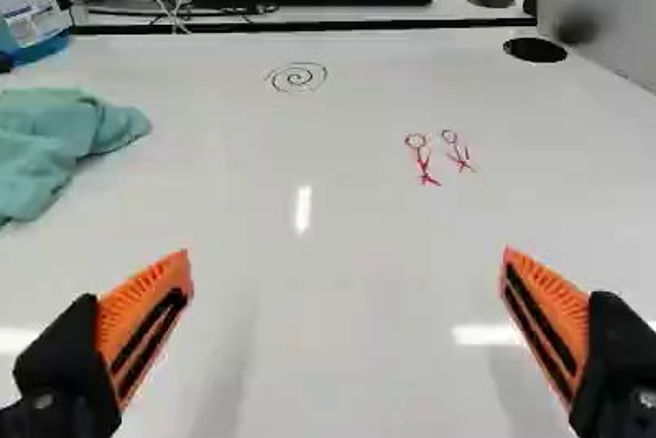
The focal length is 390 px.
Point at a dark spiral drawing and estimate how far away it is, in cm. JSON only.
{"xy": [298, 78], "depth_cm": 51.5}
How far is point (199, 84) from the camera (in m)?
0.501
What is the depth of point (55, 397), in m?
0.103
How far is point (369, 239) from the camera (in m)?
0.295
